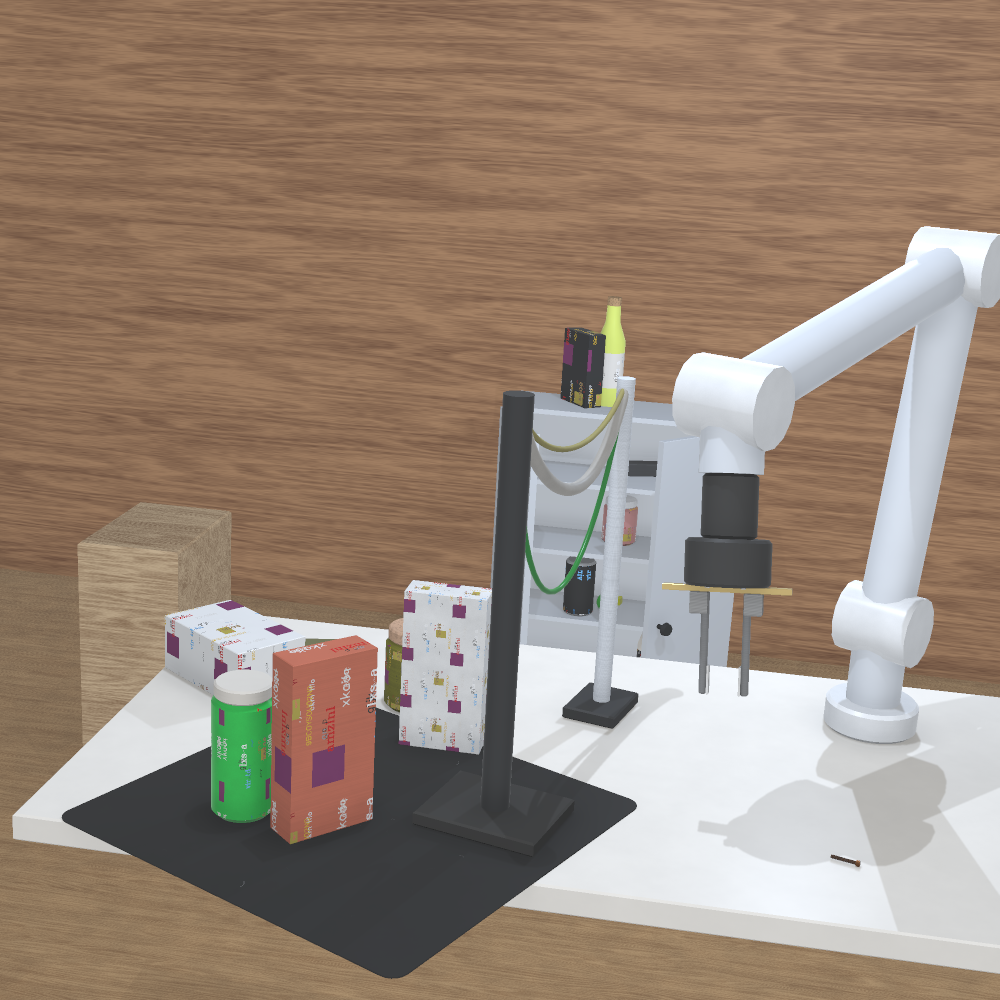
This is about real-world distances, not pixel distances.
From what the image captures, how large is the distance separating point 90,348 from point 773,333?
1843 mm

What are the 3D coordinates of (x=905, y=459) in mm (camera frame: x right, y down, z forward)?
(456, -46, 1641)

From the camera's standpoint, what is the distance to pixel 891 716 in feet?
5.476

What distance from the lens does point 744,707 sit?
175.8 centimetres

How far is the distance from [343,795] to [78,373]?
9.464 feet

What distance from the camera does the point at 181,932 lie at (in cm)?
250.5

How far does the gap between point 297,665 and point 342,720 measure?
8.3cm

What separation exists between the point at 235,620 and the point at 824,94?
2.339 meters

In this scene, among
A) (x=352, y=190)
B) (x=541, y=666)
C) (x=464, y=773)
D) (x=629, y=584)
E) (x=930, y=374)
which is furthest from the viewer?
(x=352, y=190)

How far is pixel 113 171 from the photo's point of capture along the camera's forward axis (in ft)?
12.679

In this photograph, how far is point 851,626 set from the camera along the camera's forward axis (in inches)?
65.78

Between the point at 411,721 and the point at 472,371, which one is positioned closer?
the point at 411,721

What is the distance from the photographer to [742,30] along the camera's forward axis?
3.491 m

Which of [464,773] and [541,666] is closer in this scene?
[464,773]

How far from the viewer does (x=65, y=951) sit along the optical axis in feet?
7.983

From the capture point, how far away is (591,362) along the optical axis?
3.078m

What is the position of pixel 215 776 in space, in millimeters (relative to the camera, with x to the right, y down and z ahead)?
(-275, 267, 1411)

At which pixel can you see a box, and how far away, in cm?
[444,666], 157.1 cm
